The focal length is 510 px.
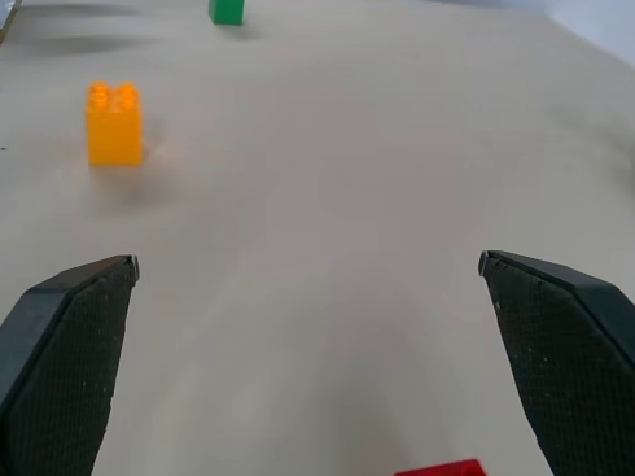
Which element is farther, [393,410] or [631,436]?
[393,410]

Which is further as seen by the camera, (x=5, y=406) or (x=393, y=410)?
(x=393, y=410)

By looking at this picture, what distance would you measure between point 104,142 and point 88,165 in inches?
0.79

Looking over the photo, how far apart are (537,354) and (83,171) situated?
0.270 meters

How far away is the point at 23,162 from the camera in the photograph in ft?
0.928

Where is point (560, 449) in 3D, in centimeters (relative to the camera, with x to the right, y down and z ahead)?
(3.6, 3.1, 7.8)

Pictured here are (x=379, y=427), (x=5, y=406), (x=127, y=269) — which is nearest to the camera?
(x=5, y=406)

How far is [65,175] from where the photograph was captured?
28.2 cm

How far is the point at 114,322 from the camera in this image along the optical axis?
0.296ft

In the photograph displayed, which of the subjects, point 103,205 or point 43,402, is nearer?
point 43,402

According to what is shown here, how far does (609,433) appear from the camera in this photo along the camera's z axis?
68 mm

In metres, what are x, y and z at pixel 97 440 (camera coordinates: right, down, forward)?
(-0.035, 0.032, 0.079)

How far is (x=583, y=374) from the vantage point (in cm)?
7.3

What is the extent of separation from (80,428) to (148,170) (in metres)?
0.247

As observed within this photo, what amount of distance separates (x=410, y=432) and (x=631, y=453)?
0.460 ft

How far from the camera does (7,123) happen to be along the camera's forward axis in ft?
1.005

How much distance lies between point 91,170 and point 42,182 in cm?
2.7

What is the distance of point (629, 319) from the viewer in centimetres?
7.2

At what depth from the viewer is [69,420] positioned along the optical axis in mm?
68

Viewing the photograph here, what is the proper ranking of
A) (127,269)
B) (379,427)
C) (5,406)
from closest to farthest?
(5,406) < (127,269) < (379,427)

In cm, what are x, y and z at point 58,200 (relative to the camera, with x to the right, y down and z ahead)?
(-14.0, -2.0, 26.7)

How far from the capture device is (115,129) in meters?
0.279
